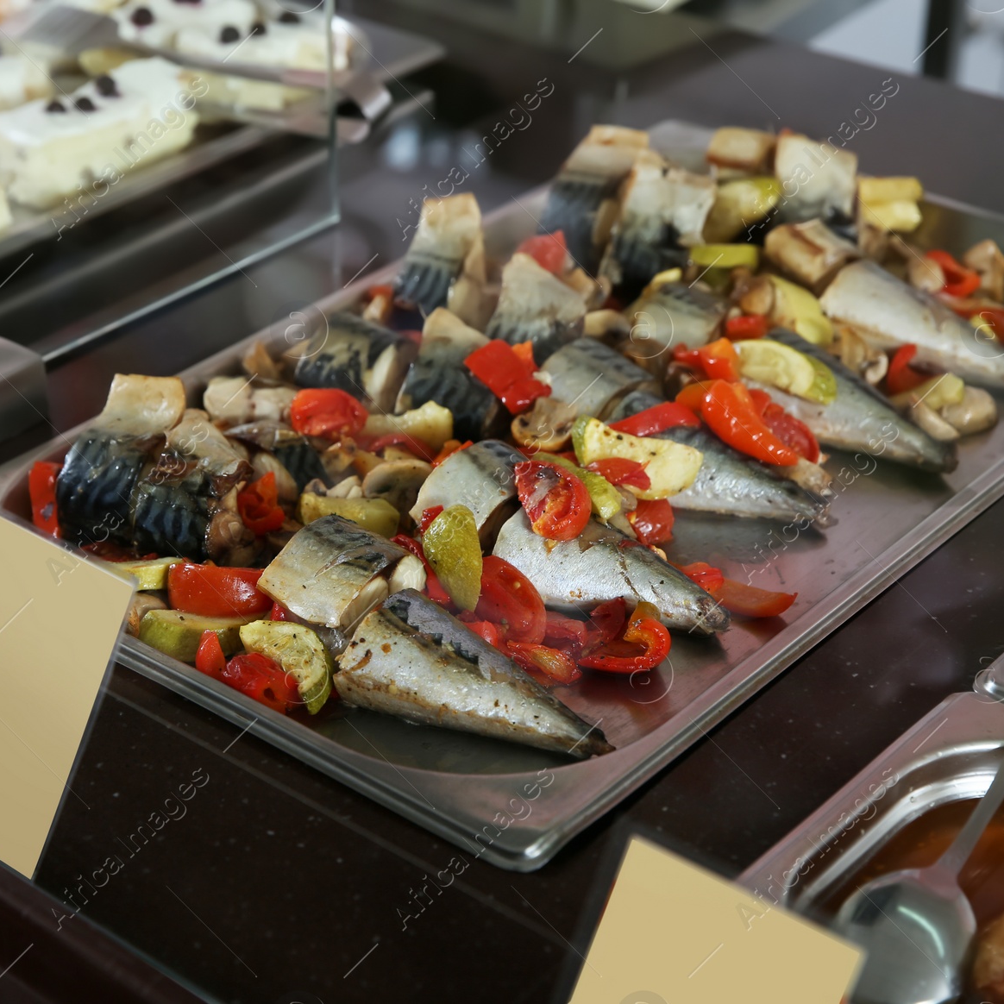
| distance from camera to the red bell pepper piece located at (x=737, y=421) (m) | 0.986 |
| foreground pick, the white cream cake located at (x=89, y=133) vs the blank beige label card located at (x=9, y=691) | blank beige label card |
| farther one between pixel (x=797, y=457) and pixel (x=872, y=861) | pixel (x=797, y=457) |
